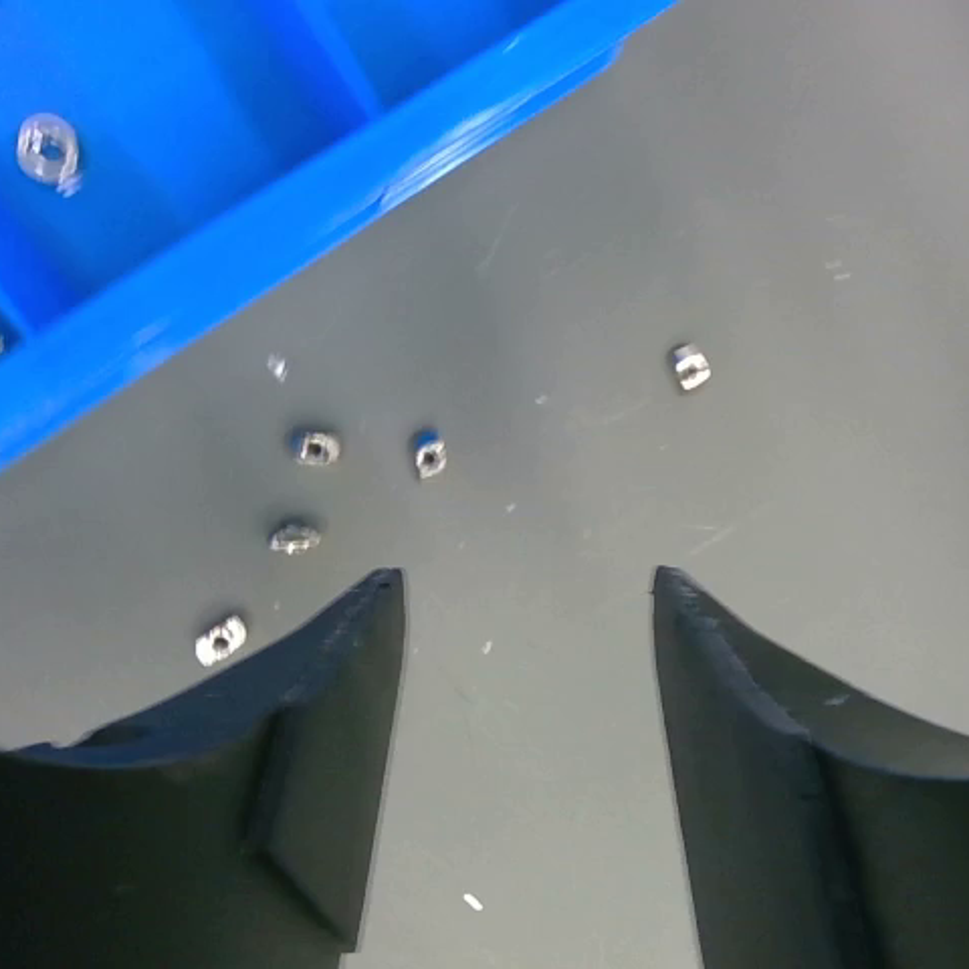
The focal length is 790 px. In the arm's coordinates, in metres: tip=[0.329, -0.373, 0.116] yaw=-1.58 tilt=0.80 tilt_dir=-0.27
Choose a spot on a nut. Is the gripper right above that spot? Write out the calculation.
Nut: pixel (221, 640)
Where the gripper would land: (448, 518)
Offset right in the image ≈ -0.068 m
Offset up in the image ≈ -0.033 m
Image right, in the arm's axes = (cos(yaw), sin(yaw)) = (cos(-1.58), sin(-1.58)) = (-0.009, -1.000)
Image up, in the arm's axes = (-sin(yaw), cos(yaw)) = (1.000, -0.009)
Move = offset right × image right + offset up × image up = -0.068 × (-0.009, -1.000) + (-0.033) × (1.000, -0.009) = (-0.032, 0.068) m
New position = tip + move = (0.329, -0.373) + (-0.032, 0.068) = (0.297, -0.305) m
Distance to move = √((-0.032)² + 0.068²) = 0.075 m
Lined up (within 0.02 m)? 0.075 ≥ 0.02, so no
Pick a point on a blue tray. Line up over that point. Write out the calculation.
Blue tray: pixel (249, 130)
Where the gripper would land: (448, 518)
Offset right in the image ≈ -0.054 m
Offset up in the image ≈ 0.108 m
Image right, in the arm's axes = (cos(yaw), sin(yaw)) = (cos(-1.58), sin(-1.58)) = (-0.009, -1.000)
Image up, in the arm's axes = (-sin(yaw), cos(yaw)) = (1.000, -0.009)
Move = offset right × image right + offset up × image up = -0.054 × (-0.009, -1.000) + 0.108 × (1.000, -0.009) = (0.108, 0.053) m
New position = tip + move = (0.329, -0.373) + (0.108, 0.053) = (0.437, -0.320) m
Distance to move = √(0.108² + 0.053²) = 0.120 m
Lined up before moving (within 0.02 m)? 0.120 ≥ 0.02, so no
